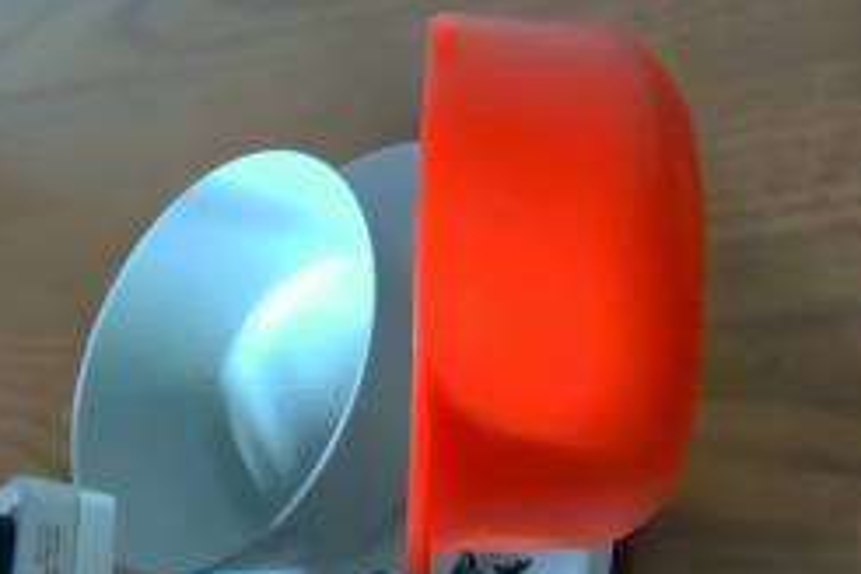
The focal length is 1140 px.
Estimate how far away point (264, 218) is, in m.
0.334
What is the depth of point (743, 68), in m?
0.327
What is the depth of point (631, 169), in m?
0.095
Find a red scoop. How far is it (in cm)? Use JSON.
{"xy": [558, 257], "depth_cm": 9.1}
